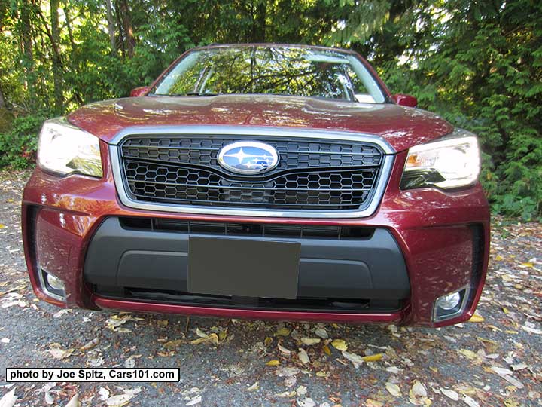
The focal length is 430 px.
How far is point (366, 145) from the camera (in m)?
1.46
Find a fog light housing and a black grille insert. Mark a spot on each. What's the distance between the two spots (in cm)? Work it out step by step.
Fog light housing: at (450, 304), depth ≈ 154.5 cm
Black grille insert: at (267, 190), depth ≈ 145.1 cm
Gap across the image ≈ 77.0 cm
Depth gap = 154.5 − 145.1 = 9.4 cm
Distance = √(gap across the image² + depth gap²) = √(77.0² + 9.4²) = 77.6 cm
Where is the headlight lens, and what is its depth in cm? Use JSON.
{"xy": [443, 163], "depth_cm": 152.0}
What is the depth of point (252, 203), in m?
1.44
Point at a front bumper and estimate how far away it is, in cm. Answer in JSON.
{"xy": [403, 217], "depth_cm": 140.8}
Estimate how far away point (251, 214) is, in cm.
140.4
